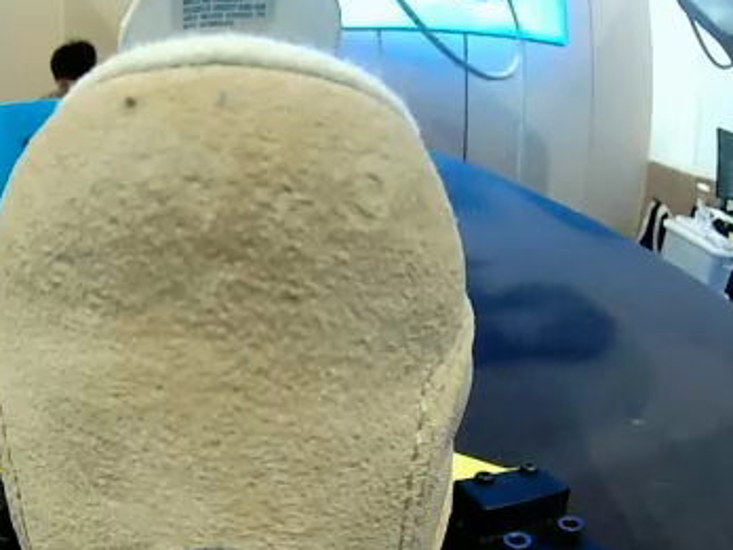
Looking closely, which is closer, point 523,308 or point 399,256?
point 399,256

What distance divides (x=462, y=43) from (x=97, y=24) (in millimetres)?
2044

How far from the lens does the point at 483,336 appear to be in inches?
9.29

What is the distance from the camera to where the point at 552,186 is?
7.664 feet

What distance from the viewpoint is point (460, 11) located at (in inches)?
65.50

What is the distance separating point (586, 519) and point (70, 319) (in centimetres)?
15.9

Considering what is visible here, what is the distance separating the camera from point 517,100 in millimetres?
2073

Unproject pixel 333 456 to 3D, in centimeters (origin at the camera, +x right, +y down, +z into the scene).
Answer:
(-0.3, 2.0, 4.8)

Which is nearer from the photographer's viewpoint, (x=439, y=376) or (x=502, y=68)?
(x=439, y=376)

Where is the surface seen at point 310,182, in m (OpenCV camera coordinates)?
(-0.006, -0.010, 0.047)

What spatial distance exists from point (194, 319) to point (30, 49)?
2.850 m

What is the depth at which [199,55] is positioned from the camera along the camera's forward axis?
44 mm

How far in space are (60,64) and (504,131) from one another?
81.91 inches

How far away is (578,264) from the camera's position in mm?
351

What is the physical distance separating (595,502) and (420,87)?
2.198 metres

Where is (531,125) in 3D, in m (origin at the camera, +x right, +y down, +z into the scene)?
(0.902, -0.754, 2.137)

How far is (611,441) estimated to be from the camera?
6.29 inches

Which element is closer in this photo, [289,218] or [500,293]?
[289,218]

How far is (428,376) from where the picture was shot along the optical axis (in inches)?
2.15

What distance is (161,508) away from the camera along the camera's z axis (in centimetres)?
4.1

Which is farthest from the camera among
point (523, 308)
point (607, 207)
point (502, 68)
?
point (607, 207)

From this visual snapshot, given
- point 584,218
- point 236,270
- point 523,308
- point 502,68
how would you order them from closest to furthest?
1. point 236,270
2. point 523,308
3. point 584,218
4. point 502,68

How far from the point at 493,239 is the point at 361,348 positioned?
0.367 metres
